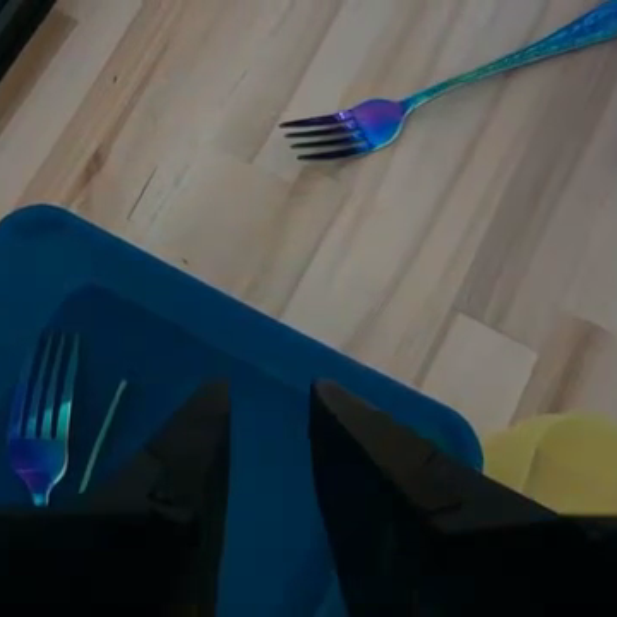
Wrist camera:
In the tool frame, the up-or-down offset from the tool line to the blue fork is 2.6 inches down.
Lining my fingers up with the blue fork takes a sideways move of 3.5 inches to the left.
